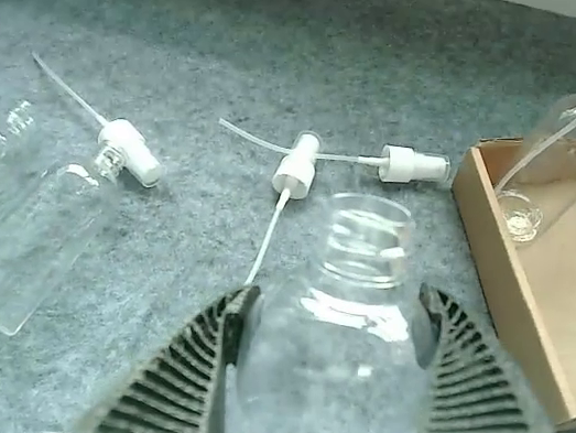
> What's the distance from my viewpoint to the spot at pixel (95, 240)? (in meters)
0.290 meters
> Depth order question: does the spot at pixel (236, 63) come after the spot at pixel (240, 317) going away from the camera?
Yes
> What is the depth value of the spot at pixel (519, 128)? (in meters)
0.351 meters
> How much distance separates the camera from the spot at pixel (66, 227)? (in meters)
0.293 meters
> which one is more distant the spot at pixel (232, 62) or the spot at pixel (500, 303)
The spot at pixel (232, 62)
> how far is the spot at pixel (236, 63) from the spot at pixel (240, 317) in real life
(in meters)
0.295 meters
